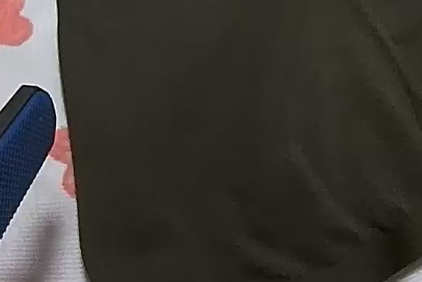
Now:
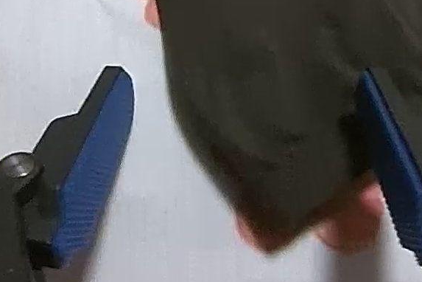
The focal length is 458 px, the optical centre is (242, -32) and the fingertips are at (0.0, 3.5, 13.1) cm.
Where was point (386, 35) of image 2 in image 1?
[293, 206]
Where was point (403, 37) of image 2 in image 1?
[314, 206]
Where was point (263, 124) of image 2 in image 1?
out of view
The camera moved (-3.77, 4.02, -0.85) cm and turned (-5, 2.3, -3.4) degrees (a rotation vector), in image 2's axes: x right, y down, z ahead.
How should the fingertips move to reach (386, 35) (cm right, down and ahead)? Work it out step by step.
Match in image 1: (293, 206)
Lens distortion: too large to triangulate
Depth: about 14.2 cm
Right of the camera: about 4.6 cm
Down from the camera: about 2.2 cm
Offset = (right, down, depth) - fingertips = (4.6, 2.2, 14.2) - (0.0, 3.5, 13.1) = (4.6, -1.3, 1.1) cm
Between the fingers? maybe
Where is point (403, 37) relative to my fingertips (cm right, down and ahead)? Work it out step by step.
Match in image 1: (314, 206)
Lens distortion: too large to triangulate
Depth: about 14.2 cm
Right of the camera: about 5.3 cm
Down from the camera: about 2.2 cm
Offset = (right, down, depth) - fingertips = (5.3, 2.2, 14.2) - (0.0, 3.5, 13.1) = (5.3, -1.3, 1.1) cm
Between the fingers? no
